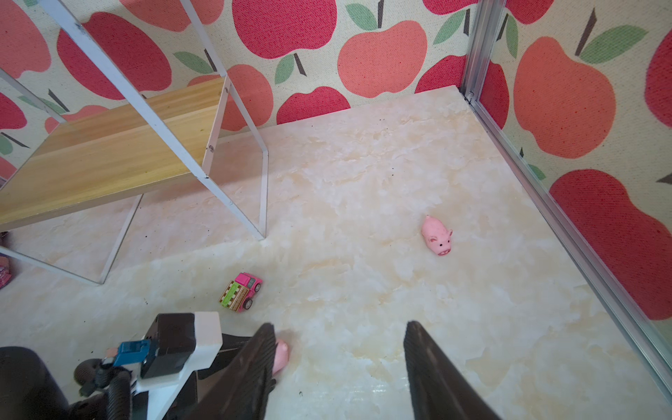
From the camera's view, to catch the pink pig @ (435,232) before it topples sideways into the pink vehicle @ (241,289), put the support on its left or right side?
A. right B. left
B
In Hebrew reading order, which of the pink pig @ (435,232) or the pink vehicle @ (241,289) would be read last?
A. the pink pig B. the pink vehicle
B
